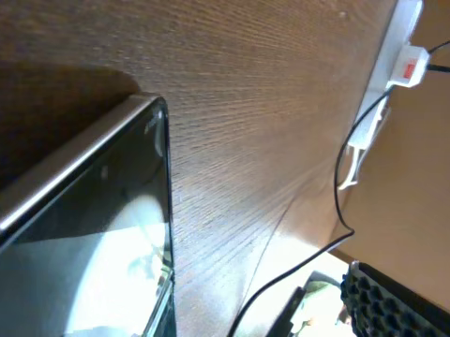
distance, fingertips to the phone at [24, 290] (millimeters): 57
